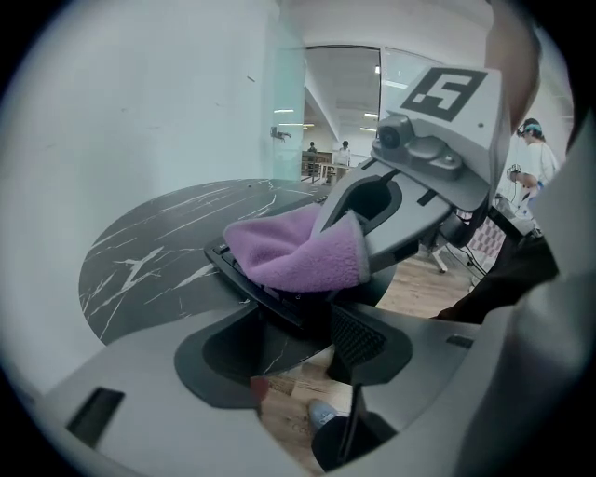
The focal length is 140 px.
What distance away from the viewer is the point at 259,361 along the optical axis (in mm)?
63

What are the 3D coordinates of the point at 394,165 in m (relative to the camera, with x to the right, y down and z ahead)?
(0.092, -0.067, 0.108)

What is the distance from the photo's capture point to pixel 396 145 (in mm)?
99

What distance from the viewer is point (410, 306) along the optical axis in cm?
82.4

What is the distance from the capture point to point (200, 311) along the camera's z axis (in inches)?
3.87

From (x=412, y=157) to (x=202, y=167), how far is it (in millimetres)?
810

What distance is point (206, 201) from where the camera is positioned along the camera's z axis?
35.4 cm

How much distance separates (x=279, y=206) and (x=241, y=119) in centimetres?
84.0

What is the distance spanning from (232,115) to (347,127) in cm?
438.8

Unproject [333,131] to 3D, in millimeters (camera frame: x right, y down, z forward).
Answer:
(1094, -3073, 3474)

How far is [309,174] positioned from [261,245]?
13.582 feet

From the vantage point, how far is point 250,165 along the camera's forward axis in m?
0.934

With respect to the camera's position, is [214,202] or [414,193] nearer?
[414,193]

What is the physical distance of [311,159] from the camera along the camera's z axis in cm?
362.8

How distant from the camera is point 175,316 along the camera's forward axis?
0.291ft

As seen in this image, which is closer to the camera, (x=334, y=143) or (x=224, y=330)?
(x=224, y=330)

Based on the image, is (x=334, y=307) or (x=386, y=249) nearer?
(x=334, y=307)
